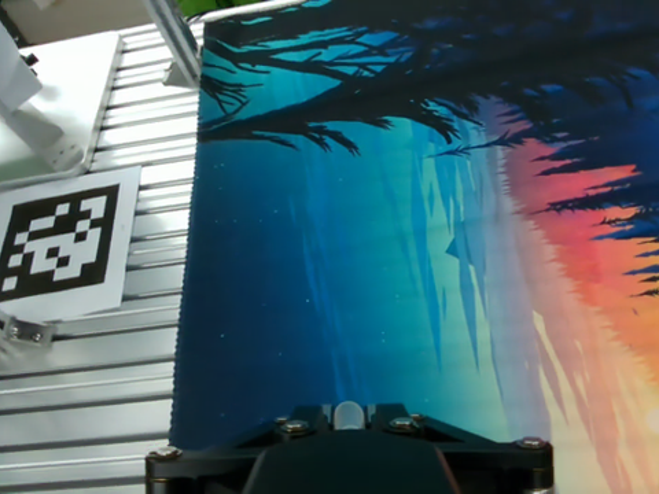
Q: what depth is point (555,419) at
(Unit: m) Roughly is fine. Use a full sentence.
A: Relative to the camera, point (555,419) sits at a depth of 0.53 m.
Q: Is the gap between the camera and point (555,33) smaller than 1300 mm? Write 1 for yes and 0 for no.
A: 1
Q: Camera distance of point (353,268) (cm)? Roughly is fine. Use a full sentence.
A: In this image, the depth of point (353,268) is roughly 66 cm.
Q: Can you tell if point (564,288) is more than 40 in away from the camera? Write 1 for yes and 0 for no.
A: 0
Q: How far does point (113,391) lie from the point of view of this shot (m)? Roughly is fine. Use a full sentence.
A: In camera coordinates, point (113,391) has a depth of 0.65 m.
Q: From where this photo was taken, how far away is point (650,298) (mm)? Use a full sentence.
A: The range from the camera to point (650,298) is 565 mm.
